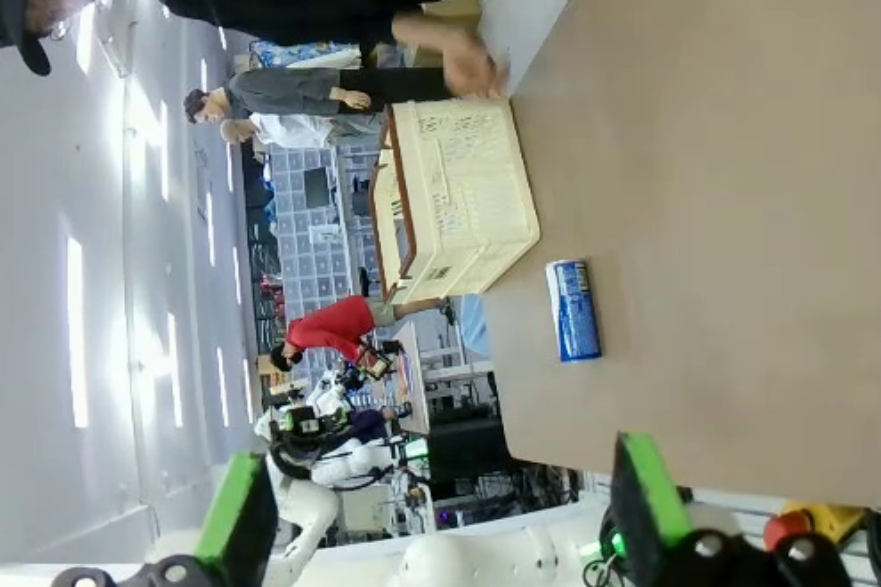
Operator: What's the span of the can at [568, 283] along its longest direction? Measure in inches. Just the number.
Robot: 5.0
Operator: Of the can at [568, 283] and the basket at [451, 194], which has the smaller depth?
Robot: can
